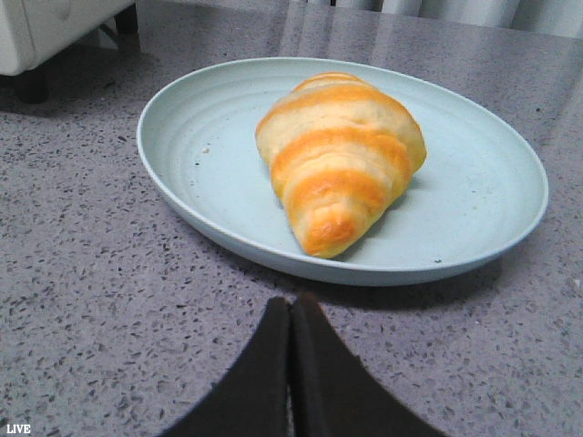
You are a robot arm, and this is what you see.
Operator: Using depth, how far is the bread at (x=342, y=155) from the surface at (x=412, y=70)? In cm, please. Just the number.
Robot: 24.3
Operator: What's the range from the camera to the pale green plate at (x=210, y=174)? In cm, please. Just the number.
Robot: 23.1
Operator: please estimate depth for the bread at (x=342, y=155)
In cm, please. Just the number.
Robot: 19.0
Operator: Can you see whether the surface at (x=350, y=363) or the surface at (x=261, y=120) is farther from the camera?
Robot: surface at (x=261, y=120)
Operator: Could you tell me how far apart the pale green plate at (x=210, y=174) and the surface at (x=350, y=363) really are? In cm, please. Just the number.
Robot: 16.5
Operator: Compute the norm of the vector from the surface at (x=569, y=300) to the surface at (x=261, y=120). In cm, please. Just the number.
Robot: 16.0
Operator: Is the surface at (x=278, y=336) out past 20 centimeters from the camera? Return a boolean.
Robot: false
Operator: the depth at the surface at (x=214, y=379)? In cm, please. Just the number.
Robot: 14.5
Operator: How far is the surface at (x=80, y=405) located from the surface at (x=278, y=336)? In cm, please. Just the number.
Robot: 8.2
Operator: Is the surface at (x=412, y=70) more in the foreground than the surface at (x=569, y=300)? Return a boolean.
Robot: false
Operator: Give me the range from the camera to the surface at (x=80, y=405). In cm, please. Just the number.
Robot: 13.5
